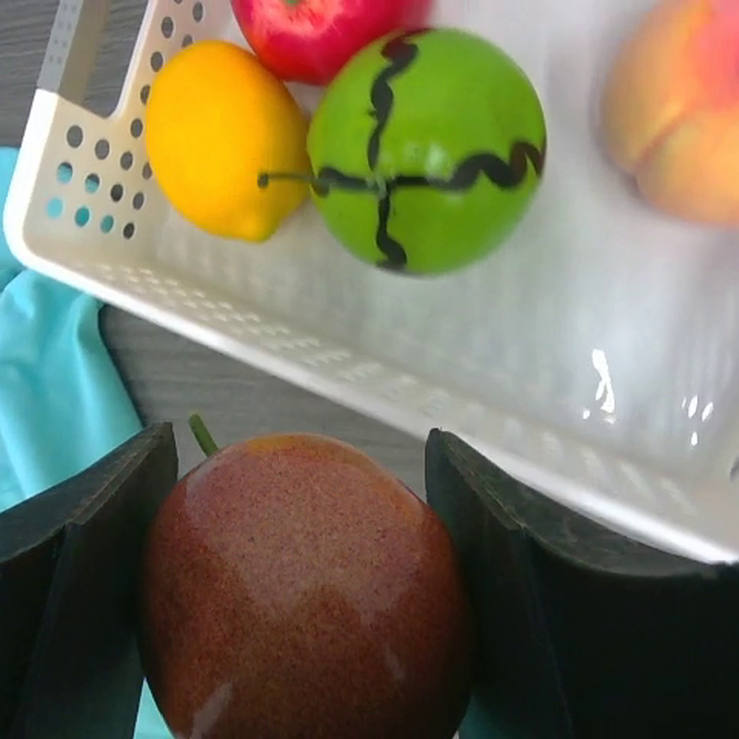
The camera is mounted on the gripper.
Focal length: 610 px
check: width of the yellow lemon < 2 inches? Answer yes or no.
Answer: no
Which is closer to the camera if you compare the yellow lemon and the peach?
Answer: peach
